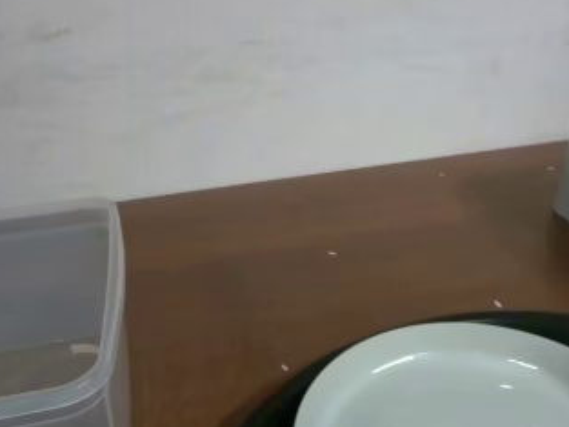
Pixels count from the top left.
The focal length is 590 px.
I'm wondering how far the spot at (13,366) is from the spot at (524,204). Measure in inches.
18.1 inches
How far away does the spot at (546,297) sit from the point where this was shot in inches?
16.8 inches
Let me know the depth of the spot at (242,275). Measure in inches.
18.6 inches
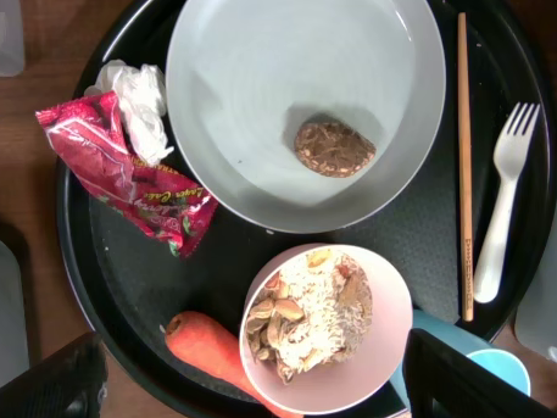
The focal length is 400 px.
I'm wondering how far the spot at (121,128) is from the spot at (317,262). Measure in inches.
6.2 inches
How far away does the spot at (352,92) sit from the point where this was shot in inches?
11.0 inches
Let me know the depth of the spot at (362,156). Measure in inches.
10.4 inches
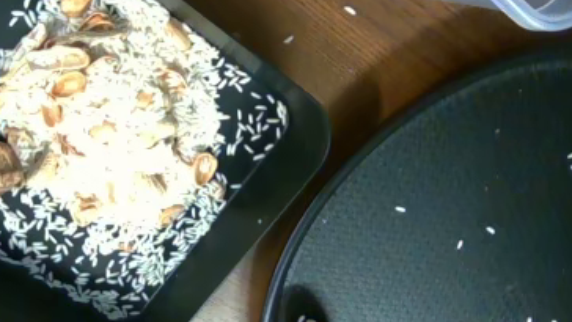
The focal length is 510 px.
I'm wondering how far the spot at (520,170) is from the spot at (476,151). Measure in inches.
1.4 inches
How far away does the spot at (520,170) sit from the point where this was shot in inches?
13.3 inches
Let me know the depth of the spot at (286,80). Measure in inches.
10.2 inches
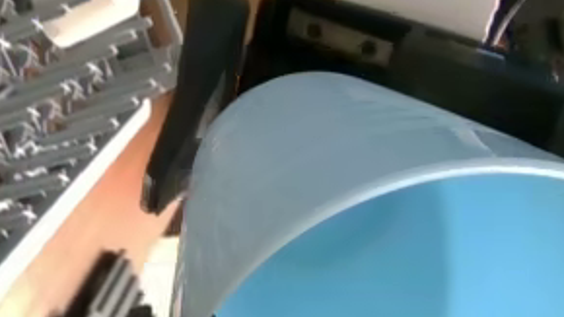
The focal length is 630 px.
I'm wondering how far the spot at (37,26) is from the spot at (446,32). Measure in inches.
15.8 inches
How far away does the spot at (63,139) sit from the point where this was shot in inches?
21.9 inches
Let me know the depth of the spot at (37,26). Measure in inches.
20.3 inches
